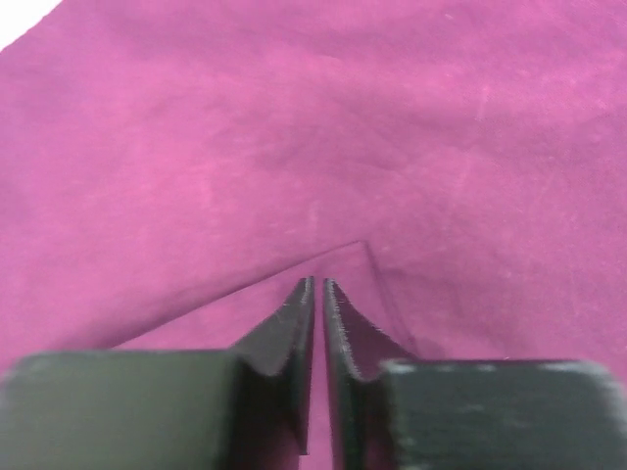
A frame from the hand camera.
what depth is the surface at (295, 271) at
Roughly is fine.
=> Approx. 19 centimetres
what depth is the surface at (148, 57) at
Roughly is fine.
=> Approx. 19 centimetres
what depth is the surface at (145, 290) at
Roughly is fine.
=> Approx. 22 centimetres
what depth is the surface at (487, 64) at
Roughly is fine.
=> Approx. 15 centimetres
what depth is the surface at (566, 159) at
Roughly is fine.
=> Approx. 15 centimetres
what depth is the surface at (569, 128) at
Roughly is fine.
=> Approx. 15 centimetres
